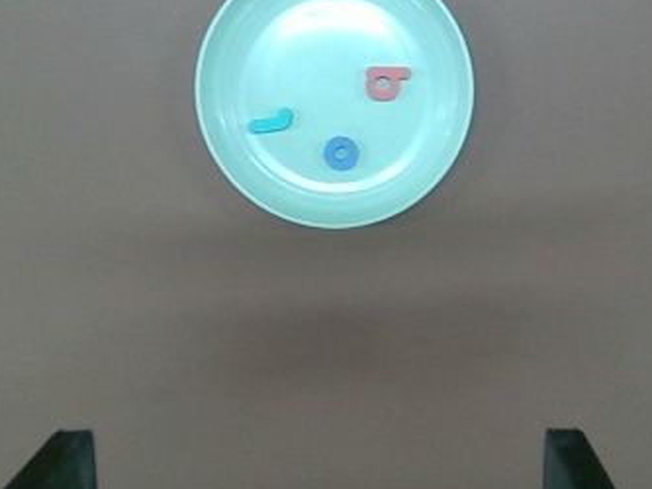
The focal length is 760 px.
Estimate how much forward motion is left before the fingertips come level with the green plate at pixel [237, 14]. Spell it out.
=> thirty-nine centimetres
From the wrist camera, does the green plate at pixel [237, 14] show up left or right of the gripper?
=> left
In the gripper's frame of reference, is the green plate at pixel [237, 14] up or down from the jaws' axis, and how much? Spell it out.
=> up: thirteen centimetres
